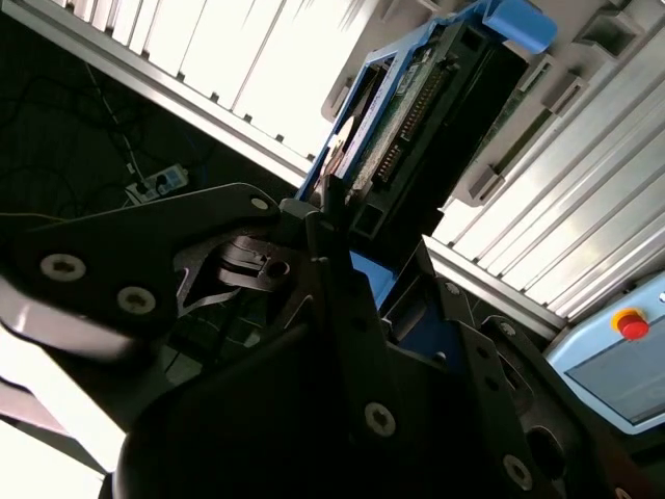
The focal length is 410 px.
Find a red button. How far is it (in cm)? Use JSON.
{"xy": [634, 327], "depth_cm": 47.3}
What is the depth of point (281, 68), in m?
0.41
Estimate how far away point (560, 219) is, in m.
0.47
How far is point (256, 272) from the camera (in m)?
0.11
